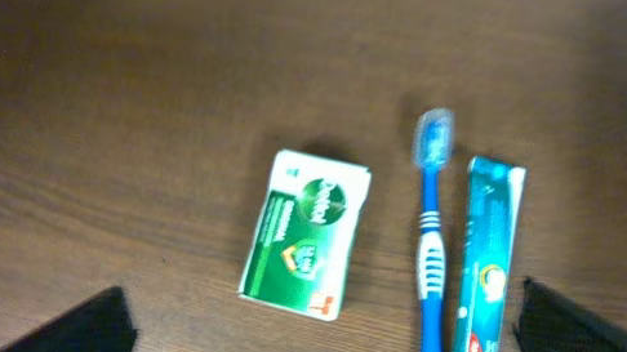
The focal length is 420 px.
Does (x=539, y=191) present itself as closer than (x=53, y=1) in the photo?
Yes

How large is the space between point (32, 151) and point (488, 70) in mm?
327

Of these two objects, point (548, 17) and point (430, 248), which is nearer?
point (430, 248)

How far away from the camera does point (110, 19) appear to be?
0.33 metres

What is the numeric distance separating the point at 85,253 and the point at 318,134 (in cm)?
17.4

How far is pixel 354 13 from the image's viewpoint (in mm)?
296

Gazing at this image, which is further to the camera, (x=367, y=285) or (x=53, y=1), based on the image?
(x=53, y=1)

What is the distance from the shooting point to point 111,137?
0.992 ft

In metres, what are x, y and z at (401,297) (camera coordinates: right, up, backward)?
(0.053, -0.072, -0.250)

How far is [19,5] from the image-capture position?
341 millimetres

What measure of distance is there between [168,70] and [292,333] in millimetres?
203

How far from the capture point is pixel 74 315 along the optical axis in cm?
8.0

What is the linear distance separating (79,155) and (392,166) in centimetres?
22.1

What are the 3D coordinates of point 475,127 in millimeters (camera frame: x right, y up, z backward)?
(105, 32, -266)

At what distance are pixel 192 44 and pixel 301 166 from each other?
5.44 inches

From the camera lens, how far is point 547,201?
0.25m

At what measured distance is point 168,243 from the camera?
0.916ft

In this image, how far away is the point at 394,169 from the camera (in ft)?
0.88

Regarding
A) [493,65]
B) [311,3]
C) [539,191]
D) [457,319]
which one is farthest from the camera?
[311,3]

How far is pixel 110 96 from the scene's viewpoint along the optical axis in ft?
1.02

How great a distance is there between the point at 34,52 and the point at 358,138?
26.4cm

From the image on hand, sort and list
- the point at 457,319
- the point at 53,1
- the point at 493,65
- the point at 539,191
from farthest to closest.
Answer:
the point at 53,1, the point at 493,65, the point at 539,191, the point at 457,319

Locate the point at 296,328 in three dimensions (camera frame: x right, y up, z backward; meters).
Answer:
(-0.010, -0.091, -0.256)
